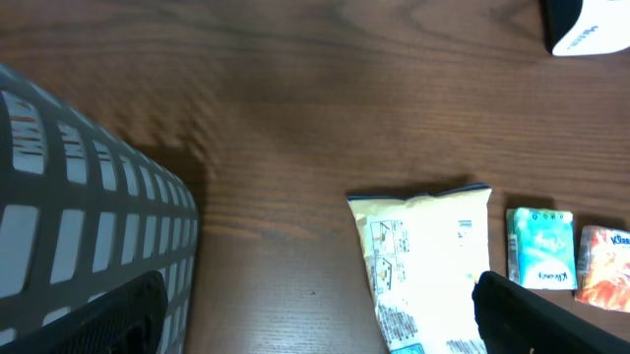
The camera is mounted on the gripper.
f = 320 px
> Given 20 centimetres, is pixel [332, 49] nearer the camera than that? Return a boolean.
False
